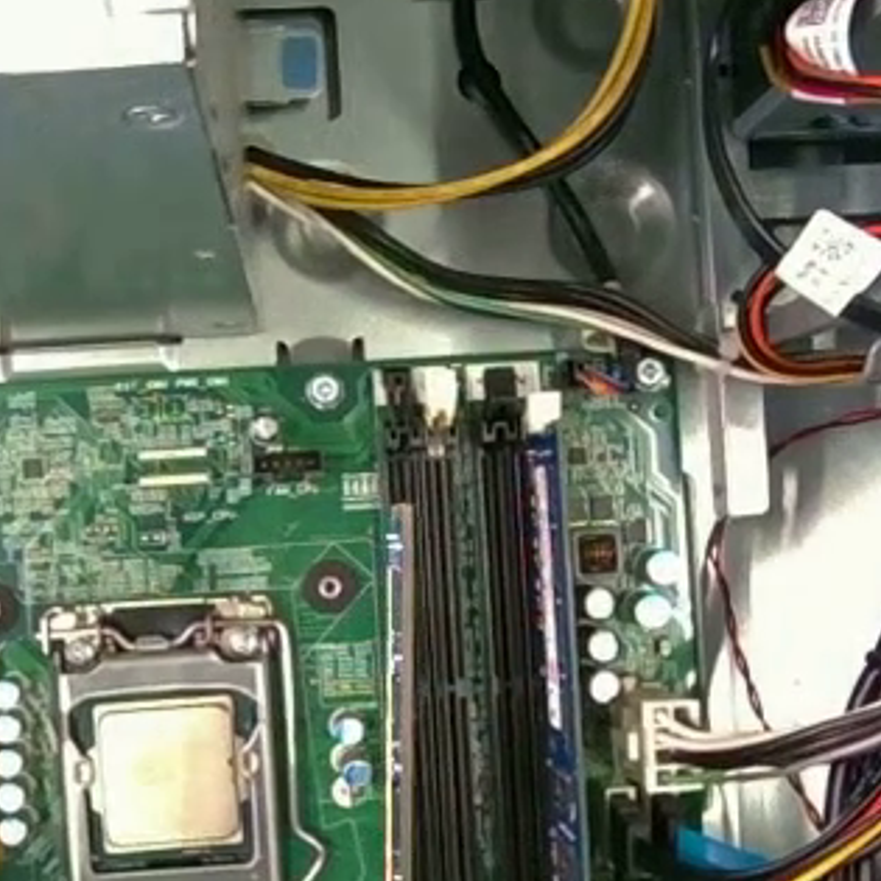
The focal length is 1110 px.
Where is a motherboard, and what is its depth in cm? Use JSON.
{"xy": [62, 700], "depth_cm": 24.0}
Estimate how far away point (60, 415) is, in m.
0.245
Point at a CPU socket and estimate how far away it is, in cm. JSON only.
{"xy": [174, 686], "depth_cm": 24.1}
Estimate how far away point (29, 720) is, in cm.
24.3
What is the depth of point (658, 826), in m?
0.230
